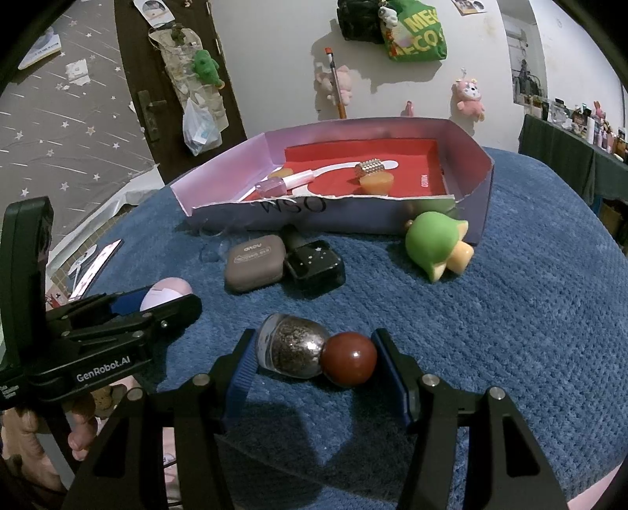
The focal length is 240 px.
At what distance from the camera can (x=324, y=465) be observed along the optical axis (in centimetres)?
8.3

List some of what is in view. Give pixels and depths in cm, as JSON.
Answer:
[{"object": "red ball cap", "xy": [350, 359], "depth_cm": 9.5}, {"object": "green mushroom toy", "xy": [436, 243], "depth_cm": 13.3}]

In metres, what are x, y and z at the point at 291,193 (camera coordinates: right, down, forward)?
(-0.029, -0.100, 0.294)

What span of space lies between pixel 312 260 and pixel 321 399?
8.7 centimetres

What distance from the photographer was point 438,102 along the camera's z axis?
97.9 centimetres

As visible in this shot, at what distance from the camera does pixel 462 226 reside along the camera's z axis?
13.3 cm

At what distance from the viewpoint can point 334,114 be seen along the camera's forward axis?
121.2 centimetres

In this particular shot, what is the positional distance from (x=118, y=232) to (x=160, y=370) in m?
0.47

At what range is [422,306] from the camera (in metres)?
0.14

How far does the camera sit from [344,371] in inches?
3.72

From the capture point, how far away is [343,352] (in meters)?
0.10

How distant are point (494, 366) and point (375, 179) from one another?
0.21 m

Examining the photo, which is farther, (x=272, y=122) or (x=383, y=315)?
(x=272, y=122)

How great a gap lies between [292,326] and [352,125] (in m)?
0.34

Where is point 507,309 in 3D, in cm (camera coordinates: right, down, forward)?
(12.2, 2.4, 11.5)

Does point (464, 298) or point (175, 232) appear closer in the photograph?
point (464, 298)

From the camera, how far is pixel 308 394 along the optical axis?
0.11 m
